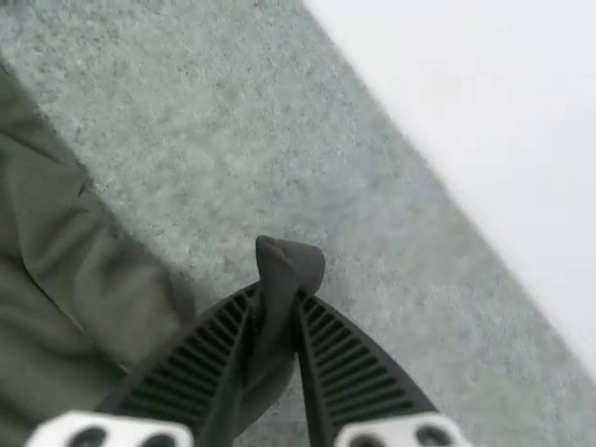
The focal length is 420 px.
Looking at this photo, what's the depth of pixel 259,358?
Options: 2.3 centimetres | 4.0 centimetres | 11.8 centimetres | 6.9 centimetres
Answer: 11.8 centimetres
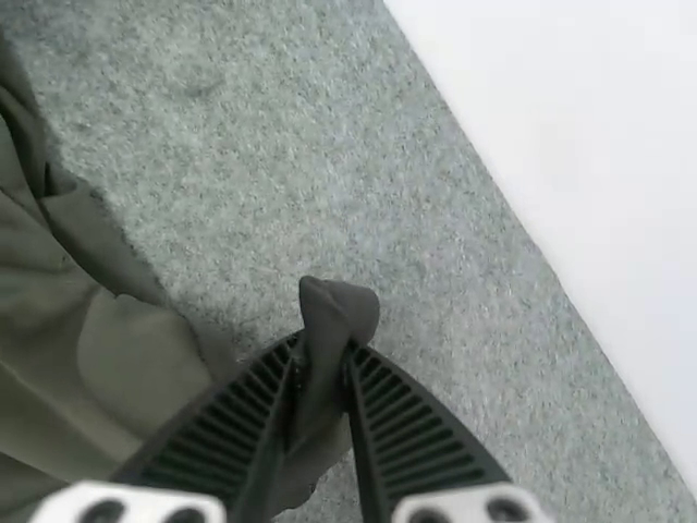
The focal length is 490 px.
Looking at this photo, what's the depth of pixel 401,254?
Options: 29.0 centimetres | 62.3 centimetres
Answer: 29.0 centimetres
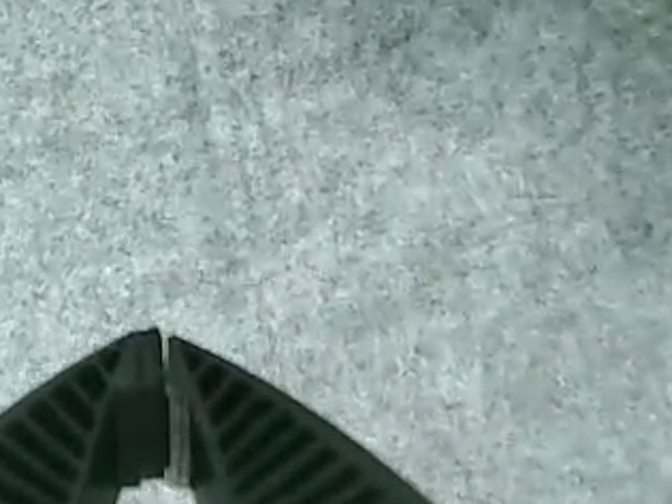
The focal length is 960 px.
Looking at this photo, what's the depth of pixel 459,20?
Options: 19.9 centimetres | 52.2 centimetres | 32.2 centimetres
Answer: 19.9 centimetres
